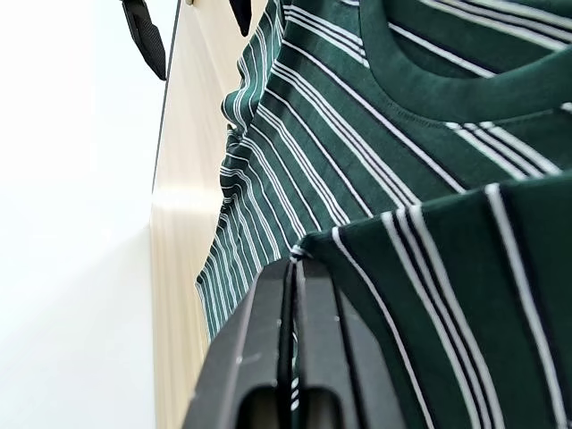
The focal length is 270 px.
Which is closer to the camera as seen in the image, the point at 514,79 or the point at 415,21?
the point at 514,79

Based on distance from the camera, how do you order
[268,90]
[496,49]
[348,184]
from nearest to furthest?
[496,49] < [348,184] < [268,90]

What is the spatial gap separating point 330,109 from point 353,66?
2.6 cm

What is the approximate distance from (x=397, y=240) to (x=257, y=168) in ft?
0.649

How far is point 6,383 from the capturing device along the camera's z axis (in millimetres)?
525

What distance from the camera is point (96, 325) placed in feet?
2.160

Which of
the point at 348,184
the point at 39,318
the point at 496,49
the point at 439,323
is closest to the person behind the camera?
the point at 439,323

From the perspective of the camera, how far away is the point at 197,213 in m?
0.414

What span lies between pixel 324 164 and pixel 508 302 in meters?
0.127

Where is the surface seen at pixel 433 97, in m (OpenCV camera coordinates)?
(0.061, -0.057, 0.115)

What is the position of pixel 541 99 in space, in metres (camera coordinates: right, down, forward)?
(0.079, -0.042, 0.084)

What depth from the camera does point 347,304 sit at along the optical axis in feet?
0.196

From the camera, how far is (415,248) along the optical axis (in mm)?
64

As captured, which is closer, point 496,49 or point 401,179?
point 496,49

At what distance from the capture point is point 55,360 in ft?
1.926

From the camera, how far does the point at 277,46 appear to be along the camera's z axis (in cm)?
21.9

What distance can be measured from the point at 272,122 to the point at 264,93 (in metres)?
0.029

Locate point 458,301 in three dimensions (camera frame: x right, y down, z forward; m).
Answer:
(0.046, 0.018, 0.074)

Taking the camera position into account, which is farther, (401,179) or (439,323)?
(401,179)

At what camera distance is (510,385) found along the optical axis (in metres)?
0.062

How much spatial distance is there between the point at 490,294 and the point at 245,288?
0.694 feet

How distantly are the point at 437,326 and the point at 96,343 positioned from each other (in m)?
0.790

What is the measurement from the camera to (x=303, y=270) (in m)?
0.074
